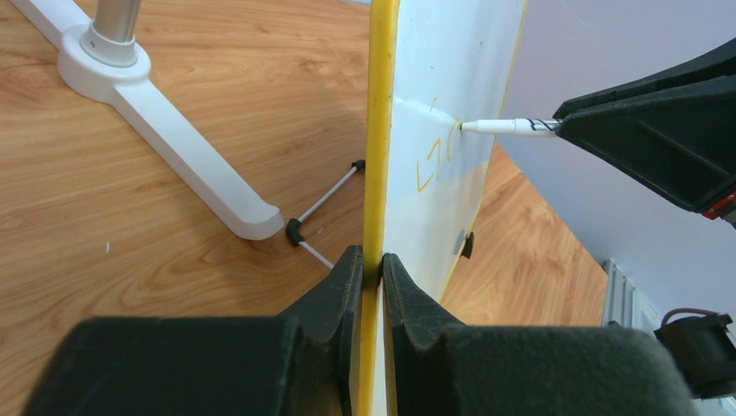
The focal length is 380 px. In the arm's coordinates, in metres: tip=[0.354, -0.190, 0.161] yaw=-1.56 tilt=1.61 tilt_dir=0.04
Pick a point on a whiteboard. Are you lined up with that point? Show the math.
Whiteboard: at (448, 58)
Spot straight below the gripper: (372, 258)
Gap right in the image ~ -0.003 m
Gap up in the image ~ 0.062 m
Image right, in the arm's axes = (cos(yaw), sin(yaw)) = (cos(-1.56), sin(-1.56)) = (0.011, -1.000)
Image up, in the arm's axes = (-sin(yaw), cos(yaw)) = (1.000, 0.011)
Move = gap right * image right + gap up * image up = -0.003 * (0.011, -1.000) + 0.062 * (1.000, 0.011) = (0.062, 0.004) m
Target = tip + move = (0.354, -0.190) + (0.062, 0.004) = (0.416, -0.186) m
Length of the move = sqrt(0.062**2 + 0.004**2) = 0.062 m
Lined up (within 0.02 m)? 0.062 >= 0.02, so no
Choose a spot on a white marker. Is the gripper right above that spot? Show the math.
White marker: at (537, 127)
Spot straight below the gripper: (372, 258)
Gap right in the image ~ 0.073 m
Gap up in the image ~ 0.086 m
Image right, in the arm's axes = (cos(yaw), sin(yaw)) = (cos(-1.56), sin(-1.56)) = (0.011, -1.000)
Image up, in the arm's axes = (-sin(yaw), cos(yaw)) = (1.000, 0.011)
Move = gap right * image right + gap up * image up = 0.073 * (0.011, -1.000) + 0.086 * (1.000, 0.011) = (0.087, -0.072) m
Target = tip + move = (0.354, -0.190) + (0.087, -0.072) = (0.441, -0.262) m
Length of the move = sqrt(0.087**2 + (-0.072)**2) = 0.113 m
Lined up (within 0.02 m)? 0.113 >= 0.02, so no
